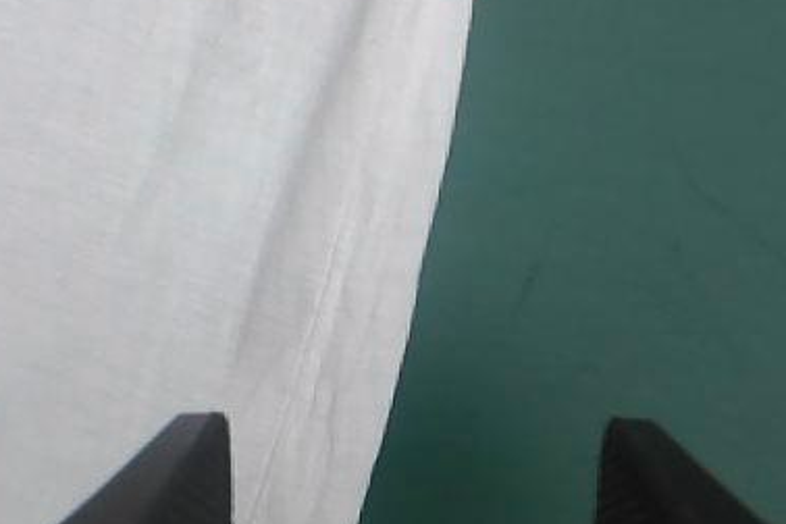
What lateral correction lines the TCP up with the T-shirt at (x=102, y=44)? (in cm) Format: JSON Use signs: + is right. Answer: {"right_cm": -7.8}
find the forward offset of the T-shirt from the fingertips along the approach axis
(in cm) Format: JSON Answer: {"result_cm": 15.5}
